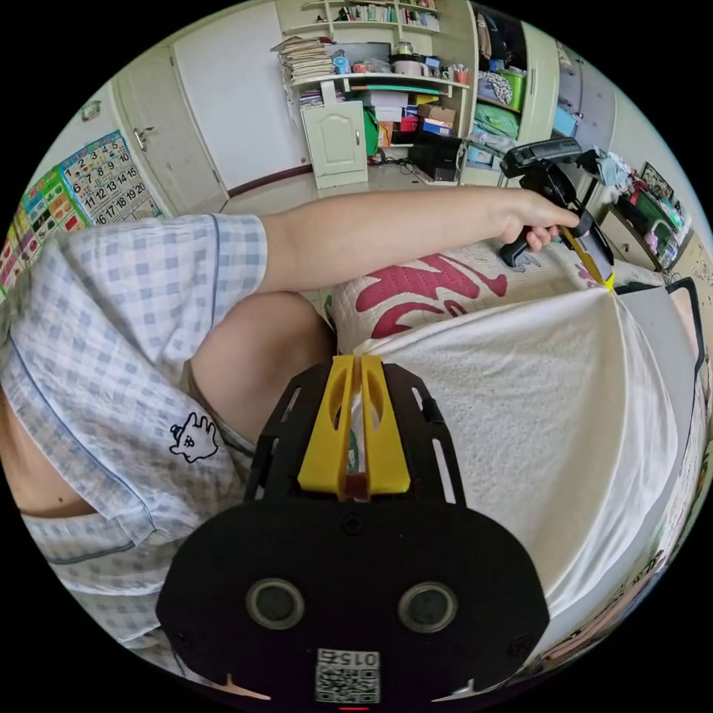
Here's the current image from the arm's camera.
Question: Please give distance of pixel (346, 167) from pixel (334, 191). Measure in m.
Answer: 0.23

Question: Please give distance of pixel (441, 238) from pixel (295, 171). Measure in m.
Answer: 2.41

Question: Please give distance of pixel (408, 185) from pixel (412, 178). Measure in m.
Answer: 0.19

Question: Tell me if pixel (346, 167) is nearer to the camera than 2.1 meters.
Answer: yes

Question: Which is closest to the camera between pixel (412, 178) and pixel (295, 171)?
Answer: pixel (412, 178)

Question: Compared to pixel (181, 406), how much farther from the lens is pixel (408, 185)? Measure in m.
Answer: 1.19

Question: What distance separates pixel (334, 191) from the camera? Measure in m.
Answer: 1.40

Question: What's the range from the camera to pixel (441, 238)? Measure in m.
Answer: 0.18

